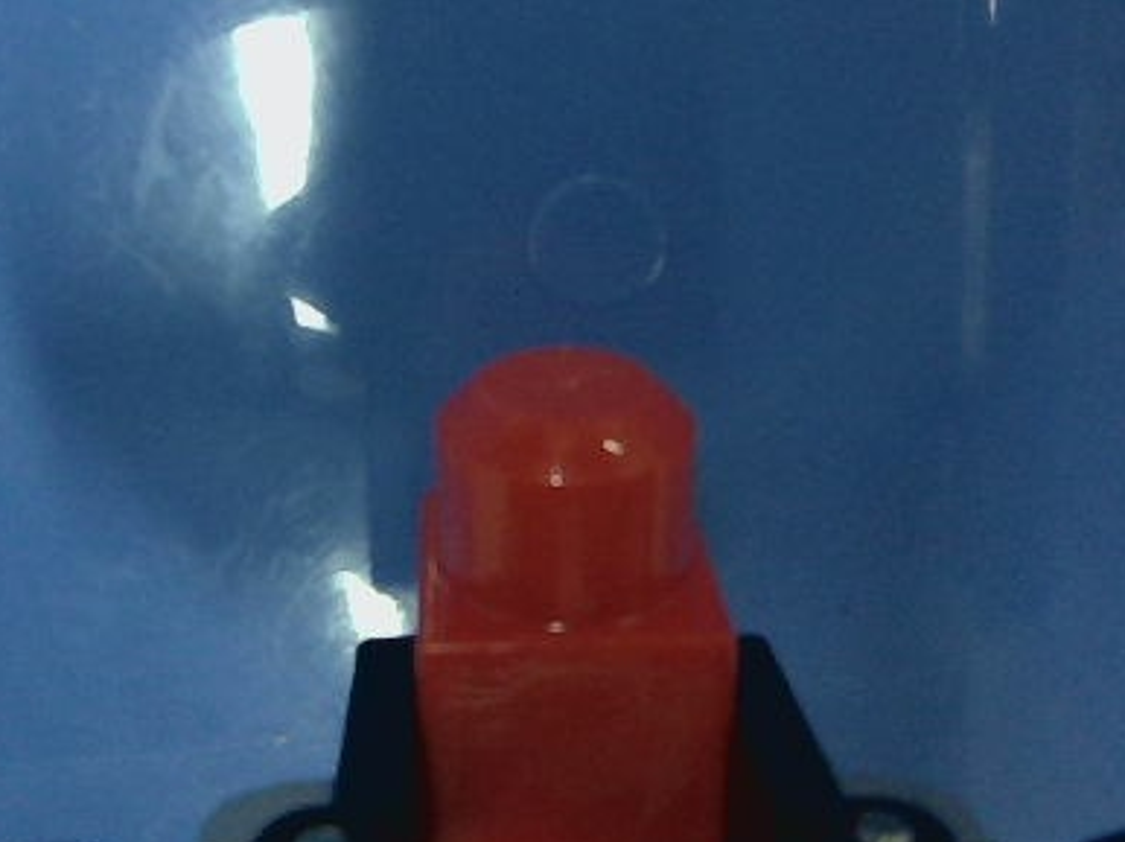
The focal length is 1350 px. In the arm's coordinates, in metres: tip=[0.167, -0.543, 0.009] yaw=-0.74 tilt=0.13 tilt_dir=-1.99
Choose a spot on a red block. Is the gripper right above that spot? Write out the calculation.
Red block: at (566, 700)
Spot straight below the gripper: (549, 659)
Gap right in the image ≈ -0.003 m
Gap up in the image ≈ 0.019 m (measured parallel to the ground, though from here the point appears below the landing spot)
Image right, in the arm's axes = (cos(yaw), sin(yaw)) = (cos(-0.74), sin(-0.74)) = (0.738, -0.674)
Image up, in the arm's axes = (-sin(yaw), cos(yaw)) = (0.674, 0.738)
Move = gap right × image right + gap up × image up = -0.003 × (0.738, -0.674) + 0.019 × (0.674, 0.738) = (0.011, 0.016) m
New position = tip + move = (0.167, -0.543) + (0.011, 0.016) = (0.178, -0.527) m
Distance to move = √(0.011² + 0.016²) = 0.019 m
Lined up (within 0.02 m)? 0.019 < 0.02, so yes
